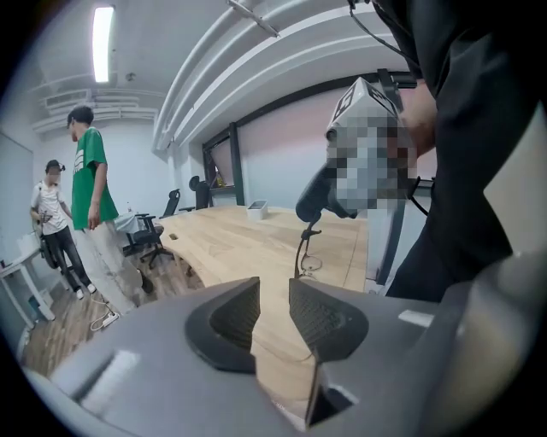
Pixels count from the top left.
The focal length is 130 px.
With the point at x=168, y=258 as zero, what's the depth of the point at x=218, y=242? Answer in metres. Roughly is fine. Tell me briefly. That's about -1.3 m.
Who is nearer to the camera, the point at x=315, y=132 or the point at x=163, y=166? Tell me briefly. The point at x=315, y=132 is the nearer one.
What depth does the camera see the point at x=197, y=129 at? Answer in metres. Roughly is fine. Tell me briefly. Close to 1.6 m.
